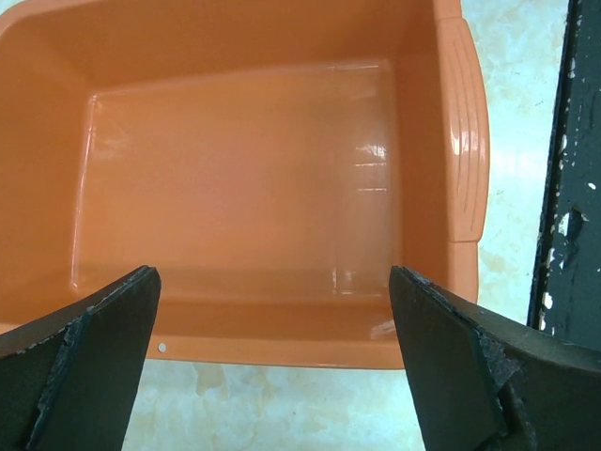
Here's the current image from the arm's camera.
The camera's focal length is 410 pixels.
Depth of pixel <566, 31> from the viewer? Measure in cm.
34.9 cm.
Depth of pixel <244, 318> from the viewer? Measure in cm.
30.4 cm.
Depth of pixel <148, 173> from the viewer? Measure in cm.
39.0 cm.
